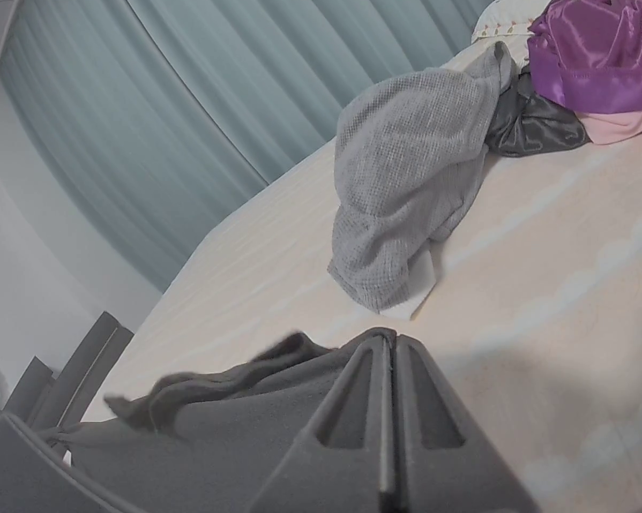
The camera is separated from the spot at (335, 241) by 218 mm.
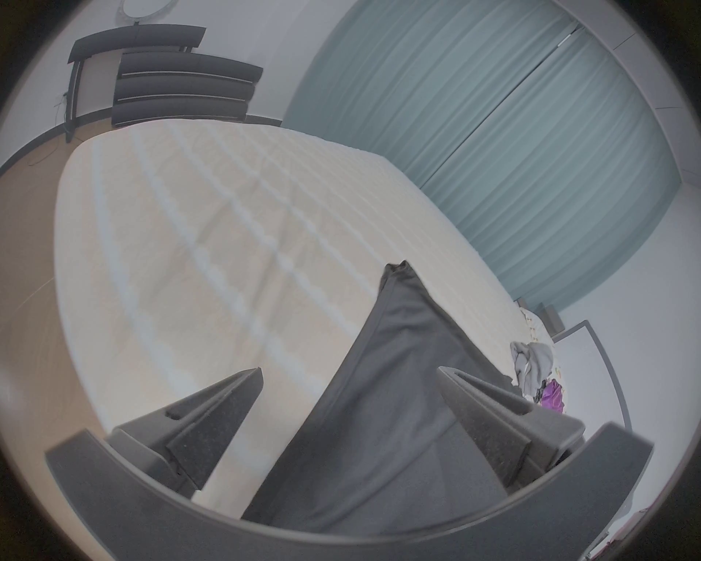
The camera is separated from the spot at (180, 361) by 107 mm.
